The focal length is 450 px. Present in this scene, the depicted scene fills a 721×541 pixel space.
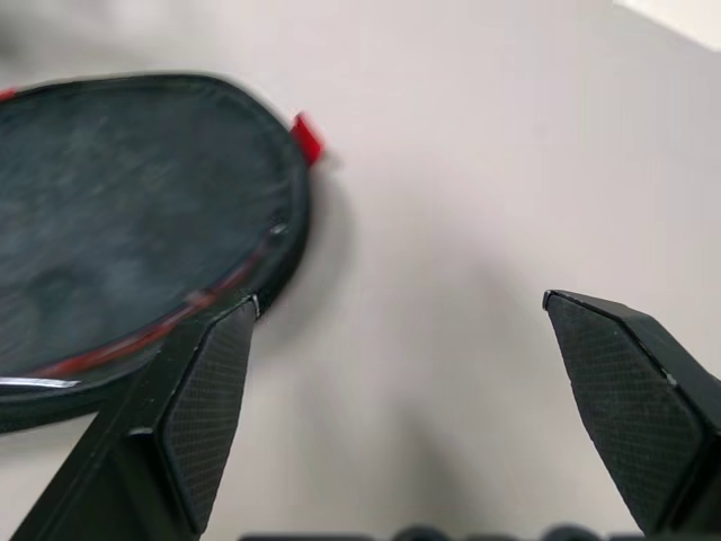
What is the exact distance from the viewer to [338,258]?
19.2 centimetres

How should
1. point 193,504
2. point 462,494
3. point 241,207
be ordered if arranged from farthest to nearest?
point 241,207 > point 462,494 > point 193,504

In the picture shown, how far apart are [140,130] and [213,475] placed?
192 mm

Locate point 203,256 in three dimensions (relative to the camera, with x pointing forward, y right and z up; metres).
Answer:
(0.178, -0.061, 0.005)

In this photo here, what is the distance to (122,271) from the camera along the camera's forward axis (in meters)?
0.172

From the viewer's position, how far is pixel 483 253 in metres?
0.197

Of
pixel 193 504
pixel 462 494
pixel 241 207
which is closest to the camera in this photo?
pixel 193 504

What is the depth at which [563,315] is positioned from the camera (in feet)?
0.320

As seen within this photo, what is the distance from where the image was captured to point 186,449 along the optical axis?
0.213 ft

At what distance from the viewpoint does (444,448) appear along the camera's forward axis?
145mm

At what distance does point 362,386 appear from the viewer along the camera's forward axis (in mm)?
159

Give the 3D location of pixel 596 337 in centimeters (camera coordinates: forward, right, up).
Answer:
(8.3, 4.5, -1.3)

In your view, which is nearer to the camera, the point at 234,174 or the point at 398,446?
the point at 398,446

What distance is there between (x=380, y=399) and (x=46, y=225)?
0.494 ft

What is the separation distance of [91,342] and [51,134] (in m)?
0.114

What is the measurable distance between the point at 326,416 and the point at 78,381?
0.083m

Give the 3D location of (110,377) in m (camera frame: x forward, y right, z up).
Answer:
(0.147, -0.081, -0.036)

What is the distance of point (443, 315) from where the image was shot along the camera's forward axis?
177 mm

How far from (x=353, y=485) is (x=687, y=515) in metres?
0.094

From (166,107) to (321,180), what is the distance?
88 millimetres

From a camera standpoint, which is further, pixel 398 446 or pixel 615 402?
pixel 398 446

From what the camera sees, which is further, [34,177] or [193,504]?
[34,177]

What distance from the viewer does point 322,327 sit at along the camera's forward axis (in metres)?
0.173
